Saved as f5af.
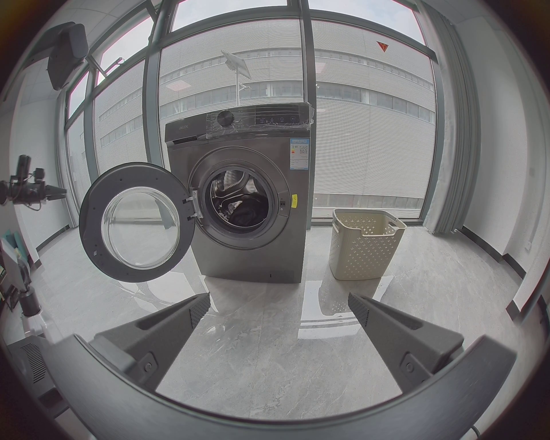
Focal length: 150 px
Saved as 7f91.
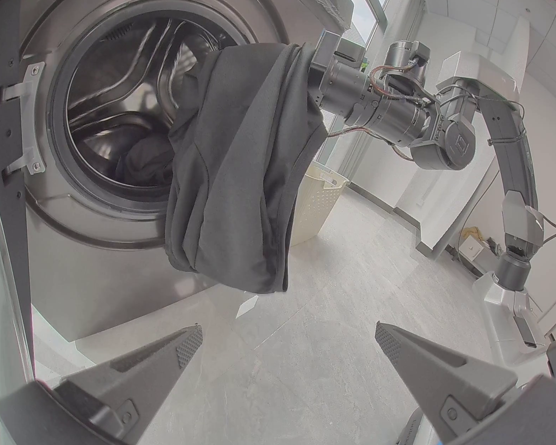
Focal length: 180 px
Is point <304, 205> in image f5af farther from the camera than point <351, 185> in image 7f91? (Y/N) N
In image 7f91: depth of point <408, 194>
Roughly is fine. 2196 mm
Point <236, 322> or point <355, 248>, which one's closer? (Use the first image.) point <236, 322>
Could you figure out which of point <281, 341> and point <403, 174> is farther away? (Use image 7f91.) point <403, 174>
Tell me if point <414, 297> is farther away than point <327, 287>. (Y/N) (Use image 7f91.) Y
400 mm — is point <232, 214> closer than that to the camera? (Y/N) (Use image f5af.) N
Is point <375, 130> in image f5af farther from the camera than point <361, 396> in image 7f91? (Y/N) Y
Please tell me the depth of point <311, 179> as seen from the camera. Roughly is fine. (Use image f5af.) 1140 mm
